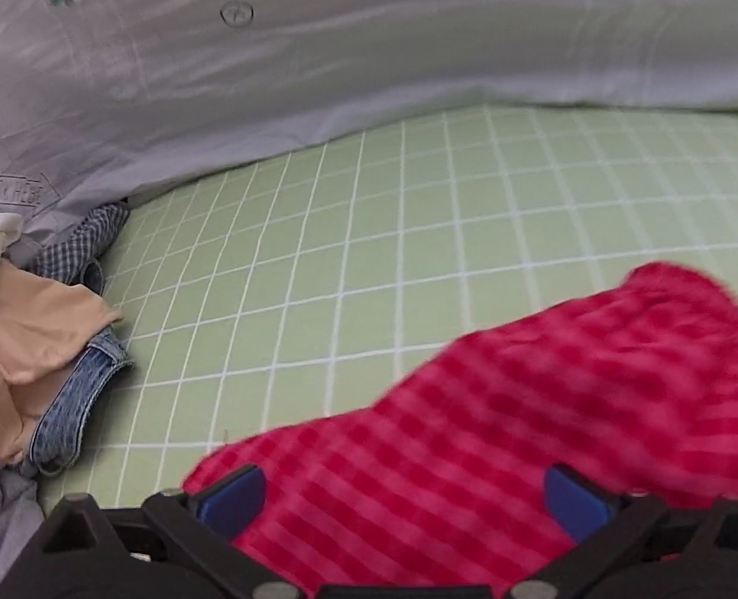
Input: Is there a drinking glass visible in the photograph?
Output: No, there is no drinking glass visible in the photograph.
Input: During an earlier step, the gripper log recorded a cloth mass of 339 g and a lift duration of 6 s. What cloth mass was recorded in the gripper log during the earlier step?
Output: The recorded cloth mass was 339 g.
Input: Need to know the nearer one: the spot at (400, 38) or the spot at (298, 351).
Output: the spot at (298, 351)
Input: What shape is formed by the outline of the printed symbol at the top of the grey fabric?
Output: Roughly a circle
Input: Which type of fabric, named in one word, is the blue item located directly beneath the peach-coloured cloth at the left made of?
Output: Denim
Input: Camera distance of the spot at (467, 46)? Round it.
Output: 0.32 metres
